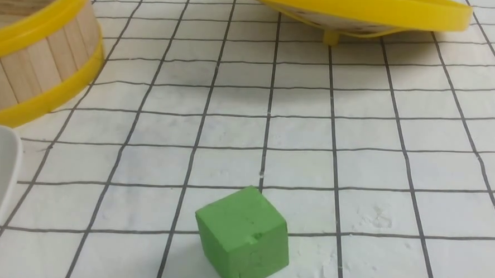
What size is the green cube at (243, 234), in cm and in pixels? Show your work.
Physical size ~ 4.7 cm
Edge pixels: (223, 198), (267, 276)
Size in the image = sqrt((267 - 223)**2 + (276 - 198)**2) = 90 px
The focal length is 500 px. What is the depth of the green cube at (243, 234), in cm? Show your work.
Depth = focal length * physical size / size in the image = 500 * 4.7 / 90 = 26.1 cm
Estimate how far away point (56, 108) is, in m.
0.383
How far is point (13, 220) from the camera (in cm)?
29.9
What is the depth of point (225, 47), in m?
0.454
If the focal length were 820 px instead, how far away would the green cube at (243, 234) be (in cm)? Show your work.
Depth = focal length * physical size / size in the image = 820 * 4.7 / 90 = 42.8 cm
